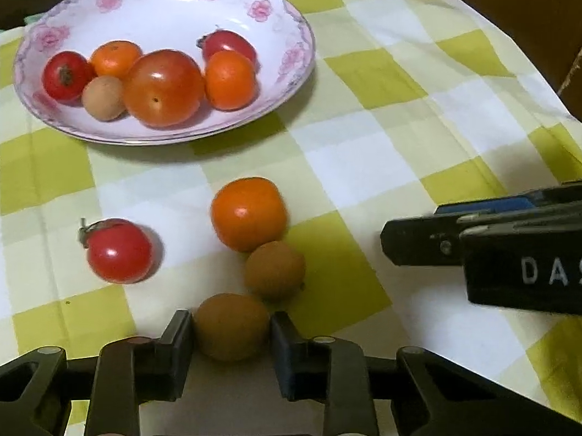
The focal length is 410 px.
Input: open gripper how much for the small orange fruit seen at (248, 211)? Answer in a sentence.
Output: To fit around the small orange fruit seen at (248, 211), the fingers should spread 32 mm.
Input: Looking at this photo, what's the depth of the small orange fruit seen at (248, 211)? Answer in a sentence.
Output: The depth of the small orange fruit seen at (248, 211) is 176 mm.
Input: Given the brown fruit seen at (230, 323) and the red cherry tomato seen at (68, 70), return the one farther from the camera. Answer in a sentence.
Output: From the camera's viewpoint, the farther of the brown fruit seen at (230, 323) and the red cherry tomato seen at (68, 70) is the red cherry tomato.
